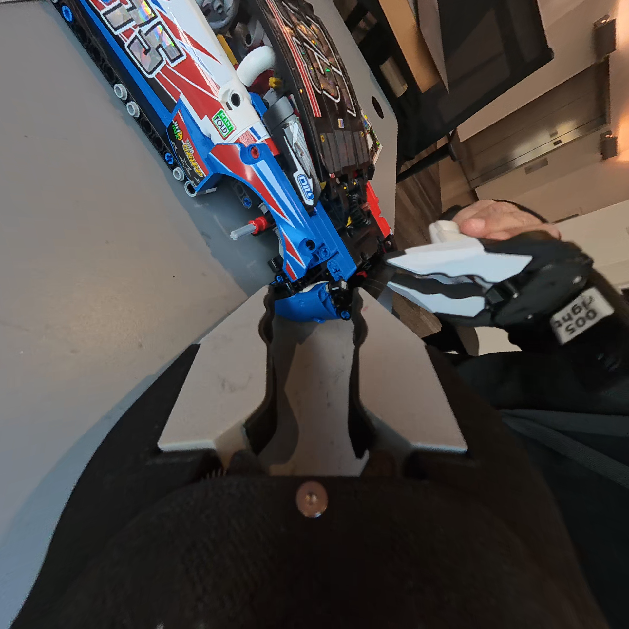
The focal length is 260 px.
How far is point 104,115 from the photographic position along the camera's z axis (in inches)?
4.83

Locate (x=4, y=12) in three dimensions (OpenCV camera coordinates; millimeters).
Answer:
(-123, -119, 104)

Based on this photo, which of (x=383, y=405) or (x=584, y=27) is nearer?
(x=383, y=405)

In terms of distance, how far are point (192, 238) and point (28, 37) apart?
9.5 centimetres

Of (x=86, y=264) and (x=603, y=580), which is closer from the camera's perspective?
(x=86, y=264)

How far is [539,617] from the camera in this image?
0.123ft

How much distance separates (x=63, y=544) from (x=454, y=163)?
20.091ft

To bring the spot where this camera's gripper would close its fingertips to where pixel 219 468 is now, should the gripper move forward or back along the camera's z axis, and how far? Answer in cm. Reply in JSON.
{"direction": "back", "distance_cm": 8.7}

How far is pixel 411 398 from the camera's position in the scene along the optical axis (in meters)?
0.07

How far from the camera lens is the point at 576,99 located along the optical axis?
4.51 metres

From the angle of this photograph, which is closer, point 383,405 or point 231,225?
point 383,405

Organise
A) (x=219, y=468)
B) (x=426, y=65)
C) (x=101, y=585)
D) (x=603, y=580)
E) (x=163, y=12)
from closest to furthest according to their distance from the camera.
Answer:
(x=101, y=585) < (x=219, y=468) < (x=163, y=12) < (x=603, y=580) < (x=426, y=65)

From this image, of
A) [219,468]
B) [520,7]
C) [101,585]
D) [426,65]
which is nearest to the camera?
[101,585]

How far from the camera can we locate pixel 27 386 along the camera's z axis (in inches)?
3.39

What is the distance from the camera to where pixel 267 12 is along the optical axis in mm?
108

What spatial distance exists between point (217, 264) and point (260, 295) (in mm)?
45

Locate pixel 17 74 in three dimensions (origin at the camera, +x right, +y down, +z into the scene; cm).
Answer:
(-11.6, -9.3, 10.3)

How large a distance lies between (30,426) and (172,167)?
0.408 ft

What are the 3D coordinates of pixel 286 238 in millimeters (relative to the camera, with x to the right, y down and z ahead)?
(-14, -38, 130)

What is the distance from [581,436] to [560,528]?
11.03 inches

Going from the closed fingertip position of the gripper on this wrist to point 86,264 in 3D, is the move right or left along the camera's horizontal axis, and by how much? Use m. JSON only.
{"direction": "left", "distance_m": 0.090}

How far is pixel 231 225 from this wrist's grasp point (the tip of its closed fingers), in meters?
0.06

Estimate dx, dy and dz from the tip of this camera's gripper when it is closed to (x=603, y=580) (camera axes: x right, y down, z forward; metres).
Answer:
(0.213, 0.210, 0.041)

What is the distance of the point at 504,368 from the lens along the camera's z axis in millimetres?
331

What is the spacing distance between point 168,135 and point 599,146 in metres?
7.56

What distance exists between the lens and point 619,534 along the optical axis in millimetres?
201

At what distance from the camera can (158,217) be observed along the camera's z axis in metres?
0.13
